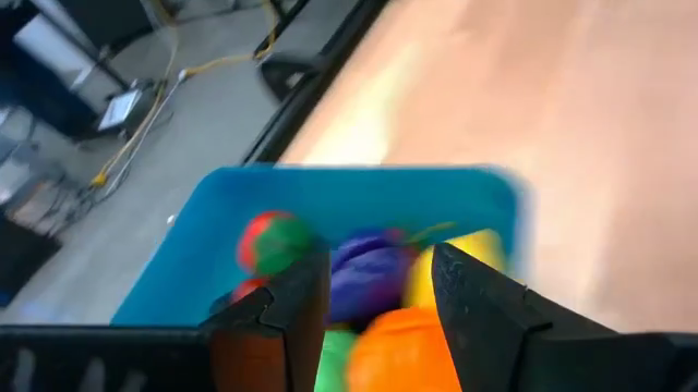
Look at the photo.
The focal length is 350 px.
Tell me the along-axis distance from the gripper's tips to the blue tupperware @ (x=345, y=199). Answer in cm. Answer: 8.2 centimetres
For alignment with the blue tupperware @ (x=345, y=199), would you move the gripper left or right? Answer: left
